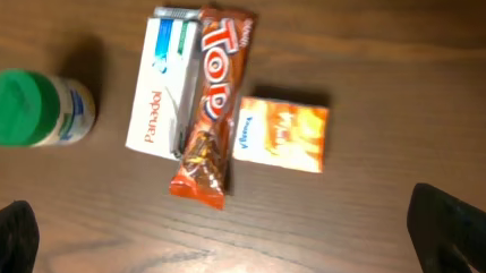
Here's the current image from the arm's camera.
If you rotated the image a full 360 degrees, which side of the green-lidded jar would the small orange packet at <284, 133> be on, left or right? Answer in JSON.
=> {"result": "right"}
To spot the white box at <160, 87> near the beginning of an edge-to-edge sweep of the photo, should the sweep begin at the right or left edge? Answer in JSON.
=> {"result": "left"}
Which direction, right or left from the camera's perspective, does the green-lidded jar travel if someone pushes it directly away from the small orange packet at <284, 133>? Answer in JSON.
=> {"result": "left"}
